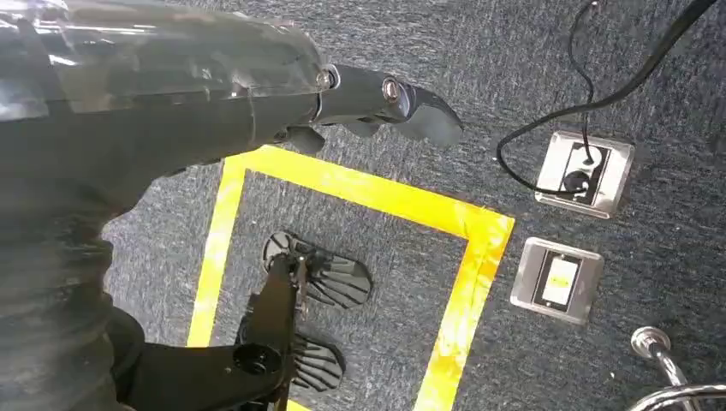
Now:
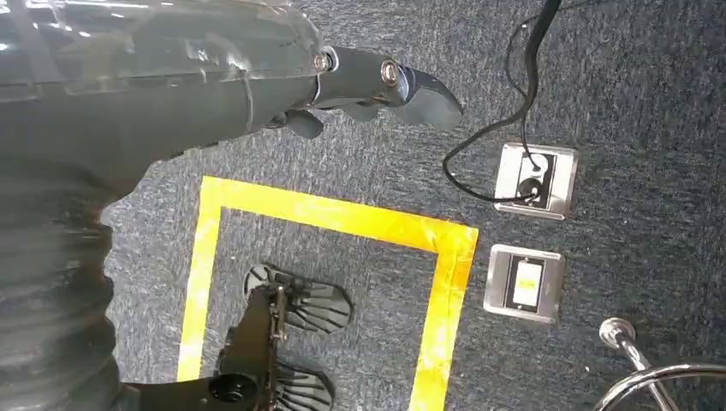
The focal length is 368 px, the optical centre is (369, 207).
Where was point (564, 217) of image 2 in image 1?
[610, 216]
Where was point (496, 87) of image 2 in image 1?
[554, 69]
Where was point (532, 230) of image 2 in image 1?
[573, 227]
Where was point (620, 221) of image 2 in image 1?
[671, 227]
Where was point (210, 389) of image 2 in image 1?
[234, 358]
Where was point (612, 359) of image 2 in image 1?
[641, 368]
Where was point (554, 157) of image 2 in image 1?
[608, 151]
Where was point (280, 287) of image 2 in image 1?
[300, 257]
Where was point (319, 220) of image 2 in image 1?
[346, 193]
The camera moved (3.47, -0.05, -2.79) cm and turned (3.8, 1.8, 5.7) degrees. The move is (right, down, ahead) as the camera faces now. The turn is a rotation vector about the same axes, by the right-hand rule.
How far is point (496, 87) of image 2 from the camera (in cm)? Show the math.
In image 1: (554, 69)
Lens distortion: small
With the camera's turn undone = (554, 69) rotated by (-3.8, -1.8, -5.7) degrees = (523, 82)
Parallax in x = 523 - 496 = 27 px
Pixels from centre = 523 - 369 = 154 px
Depth = (focal length * move right - pixels from centre * move ahead) / parallax = (368 * 3.47 - 154 * (-2.79)) / 27 = (1276.96 - (-429.66)) / 27 = 1706.62 / 27 = 63.2 cm
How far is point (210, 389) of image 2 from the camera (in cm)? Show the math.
In image 1: (234, 358)
Lens distortion: small
With the camera's turn undone = (234, 358) rotated by (-3.8, -1.8, -5.7) degrees = (234, 403)
Parallax in x = 234 - 210 = 24 px
Pixels from centre = 234 - 369 = -135 px
Depth = (focal length * move right - pixels from centre * move ahead) / parallax = (368 * 3.47 - (-135) * (-2.79)) / 24 = (1276.96 - 376.65) / 24 = 900.31 / 24 = 37.5 cm
